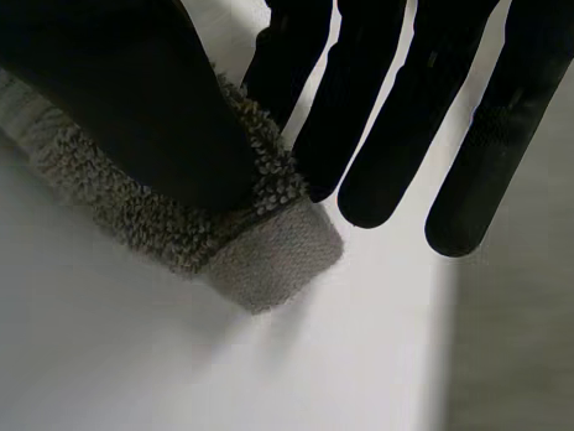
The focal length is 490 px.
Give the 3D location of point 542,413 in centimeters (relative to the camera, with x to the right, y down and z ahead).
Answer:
(52.2, 40.3, 95.0)

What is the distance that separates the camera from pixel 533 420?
974mm

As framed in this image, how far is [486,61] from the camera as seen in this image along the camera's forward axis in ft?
2.084

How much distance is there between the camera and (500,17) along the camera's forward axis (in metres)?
0.606

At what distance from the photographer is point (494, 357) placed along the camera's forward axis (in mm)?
914

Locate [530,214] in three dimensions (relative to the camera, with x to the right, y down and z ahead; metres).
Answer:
(0.374, -0.001, 0.733)

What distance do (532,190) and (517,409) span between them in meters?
0.525

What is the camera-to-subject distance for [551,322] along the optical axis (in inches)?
32.50

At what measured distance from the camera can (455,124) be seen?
1.592ft

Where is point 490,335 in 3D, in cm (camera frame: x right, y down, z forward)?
(38.2, 22.4, 88.7)

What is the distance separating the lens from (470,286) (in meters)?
0.842

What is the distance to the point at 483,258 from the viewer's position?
80.3cm

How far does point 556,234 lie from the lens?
736 mm
